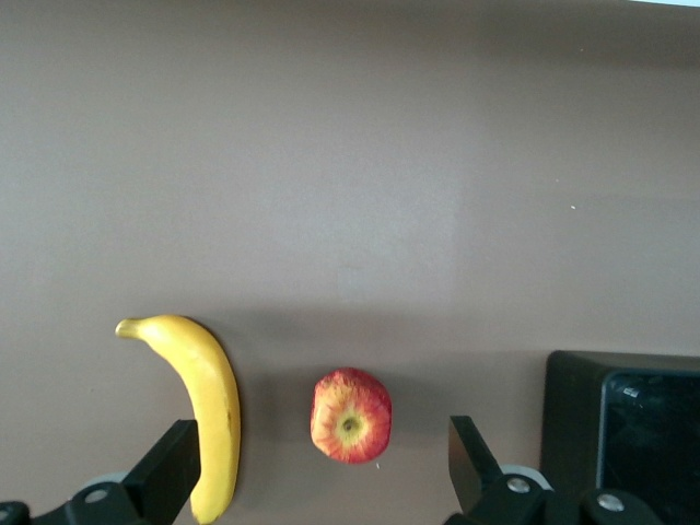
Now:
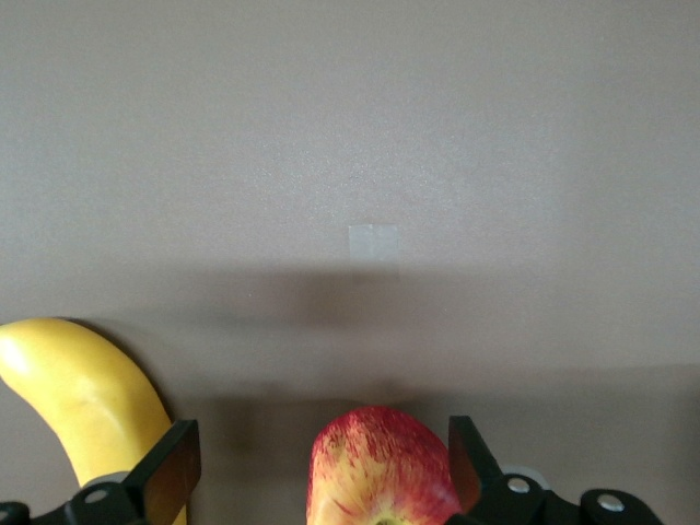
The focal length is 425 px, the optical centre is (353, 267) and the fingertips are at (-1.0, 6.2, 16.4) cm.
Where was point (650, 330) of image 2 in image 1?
[504, 332]
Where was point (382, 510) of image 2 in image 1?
[349, 409]
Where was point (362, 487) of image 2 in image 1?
[340, 397]
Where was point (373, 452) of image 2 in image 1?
[346, 383]
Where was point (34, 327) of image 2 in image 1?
[168, 319]
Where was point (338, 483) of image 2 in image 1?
[328, 397]
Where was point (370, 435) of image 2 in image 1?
[345, 377]
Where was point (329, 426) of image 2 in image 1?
[324, 376]
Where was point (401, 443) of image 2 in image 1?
[361, 381]
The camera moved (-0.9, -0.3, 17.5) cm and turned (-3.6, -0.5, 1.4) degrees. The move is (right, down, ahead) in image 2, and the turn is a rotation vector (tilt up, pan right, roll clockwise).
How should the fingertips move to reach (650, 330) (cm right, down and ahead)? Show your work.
Same point in image 1: (504, 332)
Lens distortion: small
Without the rotation = (504, 332) rotated by (3.6, 0.5, -1.4) degrees = (508, 301)
Parallax in x = 508 - 650 = -142 px
Pixels from centre = 508 - 353 = 155 px
Depth = (focal length * move right - pixels from centre * move ahead) / parallax = (425 * (-0.9) - 155 * 17.5) / (-142) = (-382.5 - 2712.5) / (-142) = -3095 / (-142) = 21.8 cm
Right of the camera ≈ 15.4 cm
Down from the camera ≈ 3.3 cm
Offset = (right, down, depth) - fingertips = (15.4, 3.3, 21.8) - (-1.0, 6.2, 16.4) = (16.4, -2.9, 5.4) cm
If I closed now, would that point be between the fingertips? no
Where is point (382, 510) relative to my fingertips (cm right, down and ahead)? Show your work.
Same point in image 1: (349, 409)
Lens distortion: small
Without the rotation = (349, 409) rotated by (3.6, 0.5, -1.4) degrees = (356, 380)
Parallax in y = 380 - 510 = -130 px
Pixels from centre = 380 - 267 = 113 px
Depth = (focal length * move down - pixels from centre * move ahead) / parallax = (425 * (-0.3) - 113 * 17.5) / (-130) = (-127.5 - 1977.5) / (-130) = -2105 / (-130) = 16.2 cm
Right of the camera = (x - centre x) * depth / focal length = (382 - 353) * 16.2 / 425 = 1.1 cm
Down from the camera = (y - centre y) * depth / focal length = (510 - 267) * 16.2 / 425 = 9.3 cm
Offset = (right, down, depth) - fingertips = (1.1, 9.3, 16.2) - (-1.0, 6.2, 16.4) = (2.1, 3.1, -0.2) cm
If I closed now, would that point be between the fingertips? no
